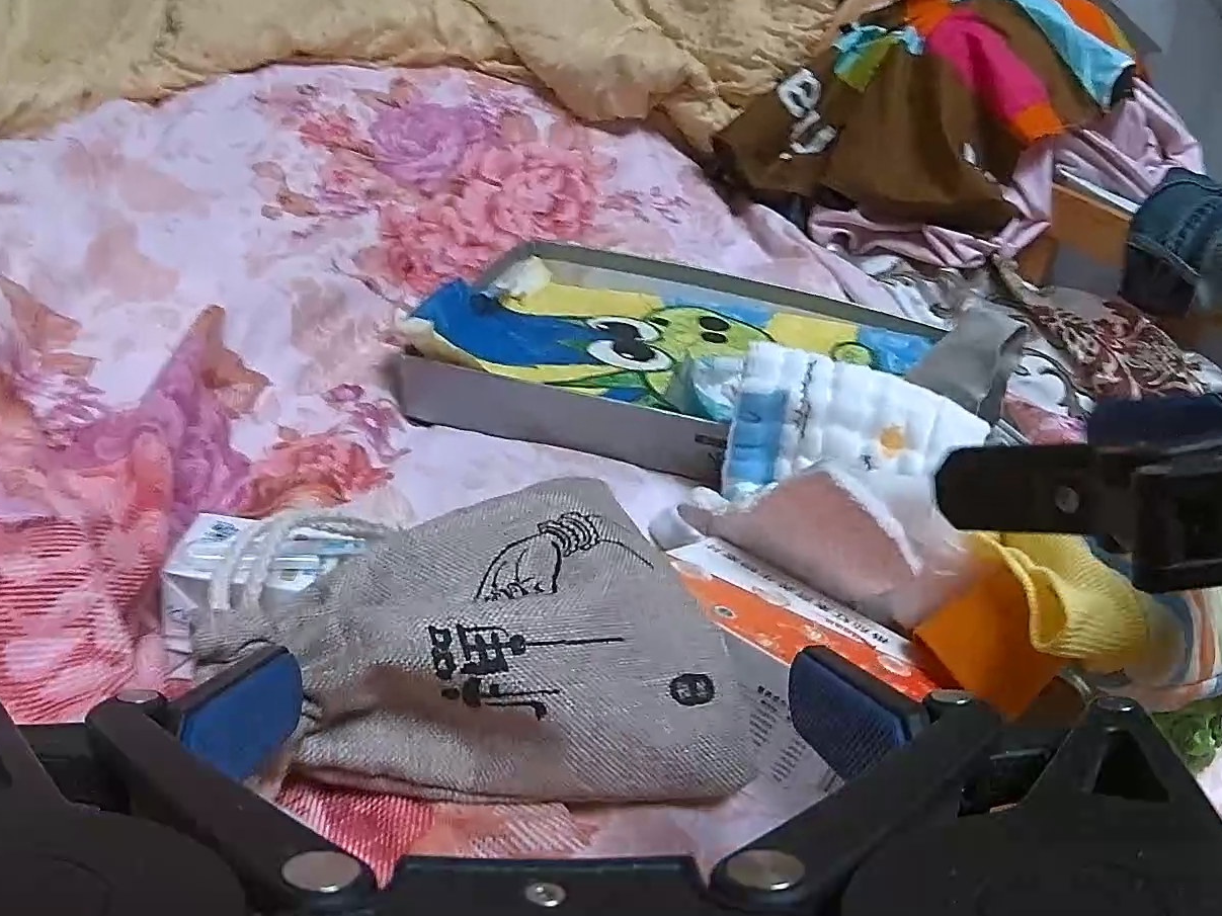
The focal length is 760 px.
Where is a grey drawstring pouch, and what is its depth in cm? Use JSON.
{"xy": [511, 648], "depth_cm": 16.7}
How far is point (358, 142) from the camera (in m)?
0.628
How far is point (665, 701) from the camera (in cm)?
17.7
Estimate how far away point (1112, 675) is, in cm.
18.4
